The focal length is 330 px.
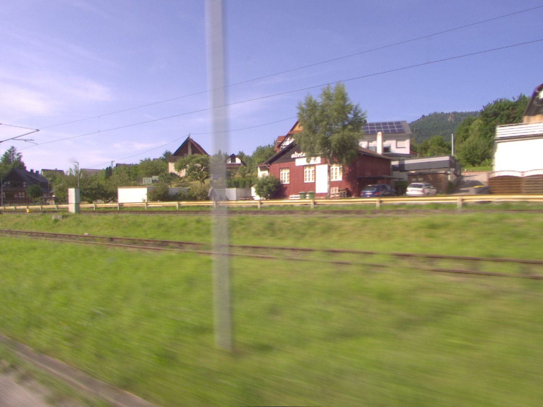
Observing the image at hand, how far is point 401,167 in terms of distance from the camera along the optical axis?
139ft

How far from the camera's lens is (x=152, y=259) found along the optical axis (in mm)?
7021

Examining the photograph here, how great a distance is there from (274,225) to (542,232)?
811 cm

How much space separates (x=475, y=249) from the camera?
7508 millimetres

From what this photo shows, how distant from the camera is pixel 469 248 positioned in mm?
7323

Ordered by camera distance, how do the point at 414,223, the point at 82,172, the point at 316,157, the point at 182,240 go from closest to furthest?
the point at 414,223, the point at 182,240, the point at 316,157, the point at 82,172

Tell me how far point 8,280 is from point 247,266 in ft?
13.6

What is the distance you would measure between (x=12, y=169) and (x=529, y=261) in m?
100

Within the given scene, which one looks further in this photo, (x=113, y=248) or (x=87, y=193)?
(x=87, y=193)

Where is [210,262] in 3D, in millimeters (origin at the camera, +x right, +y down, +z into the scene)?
(-1201, 1109, 6568)

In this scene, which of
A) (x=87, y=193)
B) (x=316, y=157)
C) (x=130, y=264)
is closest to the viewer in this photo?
(x=130, y=264)

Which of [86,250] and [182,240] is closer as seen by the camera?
[86,250]

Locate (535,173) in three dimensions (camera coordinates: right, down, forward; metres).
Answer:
(16.14, -1.77, 20.09)

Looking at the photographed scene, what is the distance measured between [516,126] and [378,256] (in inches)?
911

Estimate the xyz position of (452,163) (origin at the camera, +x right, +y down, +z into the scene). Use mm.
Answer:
(22488, -4782, 40903)

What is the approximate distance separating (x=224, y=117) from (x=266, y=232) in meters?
9.76

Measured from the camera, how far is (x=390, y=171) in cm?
4044

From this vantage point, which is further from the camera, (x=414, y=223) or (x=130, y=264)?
(x=414, y=223)

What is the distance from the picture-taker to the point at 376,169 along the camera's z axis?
1498 inches

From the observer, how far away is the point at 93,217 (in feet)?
63.3

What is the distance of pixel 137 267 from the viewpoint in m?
6.67

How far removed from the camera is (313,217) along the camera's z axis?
1262 centimetres

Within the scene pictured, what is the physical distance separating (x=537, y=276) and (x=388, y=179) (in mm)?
33908
